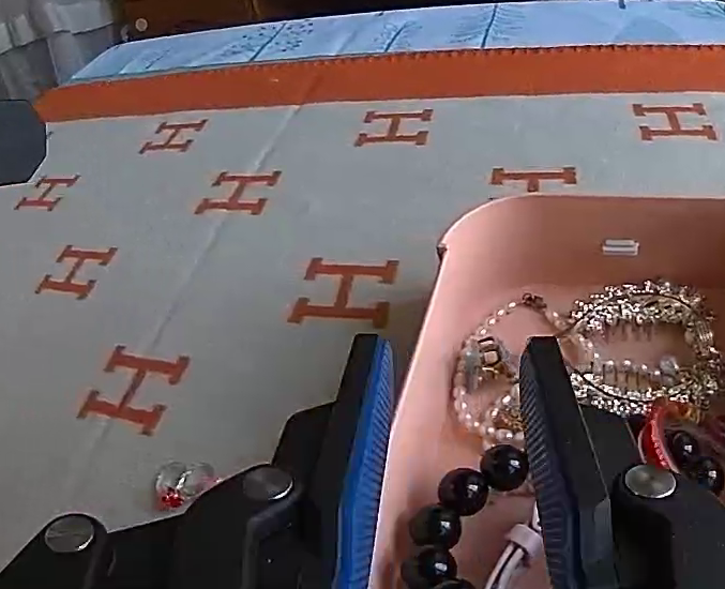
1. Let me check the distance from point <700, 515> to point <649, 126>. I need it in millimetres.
They're about 336 mm apart.
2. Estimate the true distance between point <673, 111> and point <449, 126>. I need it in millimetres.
142 mm
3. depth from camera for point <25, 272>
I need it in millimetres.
Its depth is about 375 mm.
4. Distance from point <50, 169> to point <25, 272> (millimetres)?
Somewhere around 135 mm.
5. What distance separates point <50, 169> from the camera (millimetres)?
Point <50, 169> sits about 475 mm away.
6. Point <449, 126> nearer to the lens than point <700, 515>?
no
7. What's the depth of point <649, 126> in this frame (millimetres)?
Maybe 352 mm.
